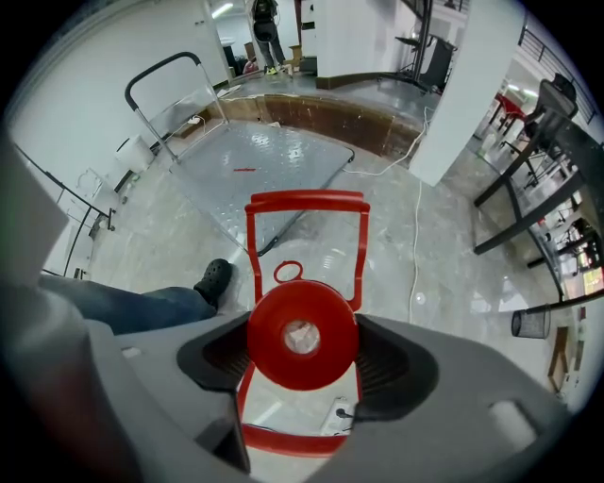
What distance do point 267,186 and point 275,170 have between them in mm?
95

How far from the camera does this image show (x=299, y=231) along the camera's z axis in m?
0.647

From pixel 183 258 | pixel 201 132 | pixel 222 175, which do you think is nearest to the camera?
pixel 222 175

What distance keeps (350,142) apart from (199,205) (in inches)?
40.37

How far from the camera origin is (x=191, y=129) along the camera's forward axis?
134.3cm

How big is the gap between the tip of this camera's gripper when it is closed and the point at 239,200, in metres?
0.532

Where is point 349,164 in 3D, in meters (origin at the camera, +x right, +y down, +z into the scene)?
(0.292, -0.495, 0.797)

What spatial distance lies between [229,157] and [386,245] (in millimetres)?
900

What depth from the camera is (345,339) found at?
0.288 feet

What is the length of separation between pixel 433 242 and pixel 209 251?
1143 mm

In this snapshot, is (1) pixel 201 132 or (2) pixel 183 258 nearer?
(2) pixel 183 258

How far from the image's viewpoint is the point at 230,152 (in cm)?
66.6

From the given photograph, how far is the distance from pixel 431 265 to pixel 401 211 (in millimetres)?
304

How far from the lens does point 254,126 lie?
0.759 m

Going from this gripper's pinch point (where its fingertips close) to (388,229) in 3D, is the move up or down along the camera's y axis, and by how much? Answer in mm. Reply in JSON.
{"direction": "up", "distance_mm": 122}

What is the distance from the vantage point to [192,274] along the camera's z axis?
24.70 inches

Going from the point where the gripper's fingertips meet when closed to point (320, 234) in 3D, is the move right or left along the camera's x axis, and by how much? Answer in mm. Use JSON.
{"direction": "right", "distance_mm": 87}

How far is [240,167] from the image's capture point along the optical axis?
0.600 m

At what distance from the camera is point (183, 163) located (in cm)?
71.4

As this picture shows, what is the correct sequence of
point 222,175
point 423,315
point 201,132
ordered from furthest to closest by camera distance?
1. point 201,132
2. point 222,175
3. point 423,315

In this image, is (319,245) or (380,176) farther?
(380,176)

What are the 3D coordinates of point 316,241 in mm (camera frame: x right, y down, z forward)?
(62, -11, 623)

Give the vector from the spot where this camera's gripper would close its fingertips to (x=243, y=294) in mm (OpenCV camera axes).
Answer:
(-244, 164, 466)

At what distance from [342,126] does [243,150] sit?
2.214ft

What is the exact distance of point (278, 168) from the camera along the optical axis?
56.6 centimetres

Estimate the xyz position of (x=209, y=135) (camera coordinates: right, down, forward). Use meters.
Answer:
(-0.686, -0.803, 0.791)
